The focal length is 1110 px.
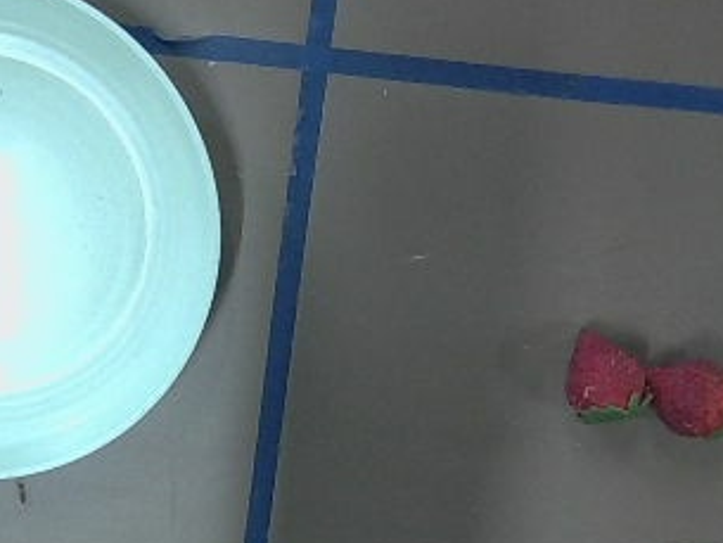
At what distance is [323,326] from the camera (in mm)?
455

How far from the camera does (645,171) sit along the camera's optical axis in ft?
1.493

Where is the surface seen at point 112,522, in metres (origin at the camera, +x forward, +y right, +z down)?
(0.464, -0.106, 0.108)

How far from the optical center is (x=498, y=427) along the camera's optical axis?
1.543 feet

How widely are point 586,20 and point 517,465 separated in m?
0.183

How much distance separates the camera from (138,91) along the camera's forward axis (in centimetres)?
41.5

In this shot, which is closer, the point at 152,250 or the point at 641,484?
the point at 152,250

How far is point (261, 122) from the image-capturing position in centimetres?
43.7

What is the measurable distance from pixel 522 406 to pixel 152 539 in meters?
0.166

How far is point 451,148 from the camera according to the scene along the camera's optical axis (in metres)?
0.446

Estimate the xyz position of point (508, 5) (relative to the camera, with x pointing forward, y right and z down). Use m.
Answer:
(0.438, 0.056, -0.102)

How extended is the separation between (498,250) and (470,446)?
0.084 m

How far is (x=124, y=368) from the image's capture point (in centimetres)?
43.7

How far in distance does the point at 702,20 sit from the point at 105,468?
0.299 meters

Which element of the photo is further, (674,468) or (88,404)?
(674,468)

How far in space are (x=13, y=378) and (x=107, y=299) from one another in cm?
5.1

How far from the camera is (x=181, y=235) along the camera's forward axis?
1.412 feet

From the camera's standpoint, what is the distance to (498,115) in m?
0.445

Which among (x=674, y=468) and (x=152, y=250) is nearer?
(x=152, y=250)

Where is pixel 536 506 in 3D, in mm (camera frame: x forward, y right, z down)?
(478, 74, 100)

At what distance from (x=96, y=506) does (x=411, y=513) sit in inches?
5.30
